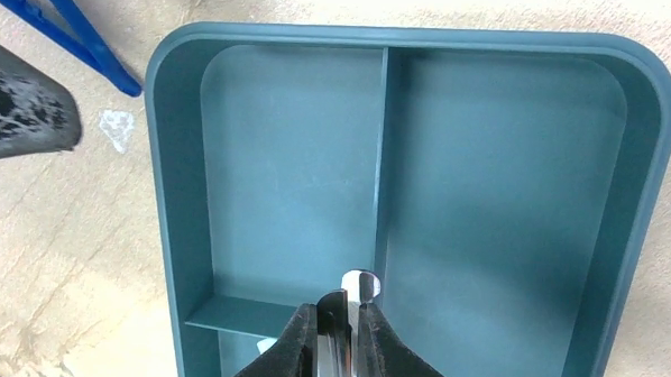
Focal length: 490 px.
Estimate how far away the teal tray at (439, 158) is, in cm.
15.4
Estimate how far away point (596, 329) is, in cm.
15.5
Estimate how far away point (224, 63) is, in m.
0.175
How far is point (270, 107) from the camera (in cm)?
17.7
